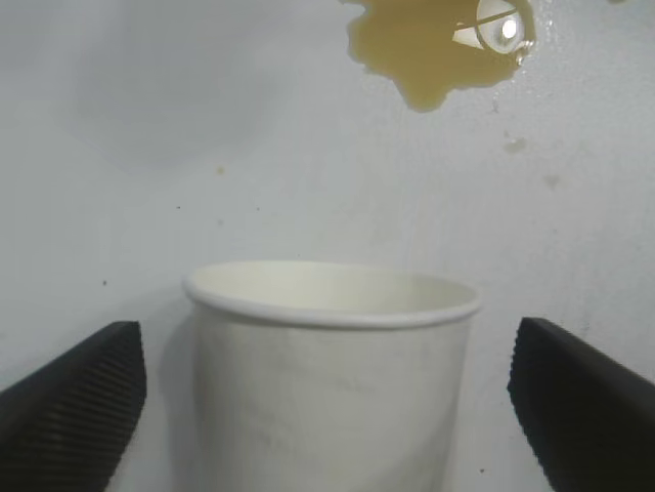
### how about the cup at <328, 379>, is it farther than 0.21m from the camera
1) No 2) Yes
1)

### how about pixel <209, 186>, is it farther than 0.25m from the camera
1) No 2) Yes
1)

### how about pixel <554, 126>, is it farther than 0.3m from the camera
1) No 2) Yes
1)

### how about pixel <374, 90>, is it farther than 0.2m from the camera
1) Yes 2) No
2)

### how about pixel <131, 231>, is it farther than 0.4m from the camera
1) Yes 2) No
2)

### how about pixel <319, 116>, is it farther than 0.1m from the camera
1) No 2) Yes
2)

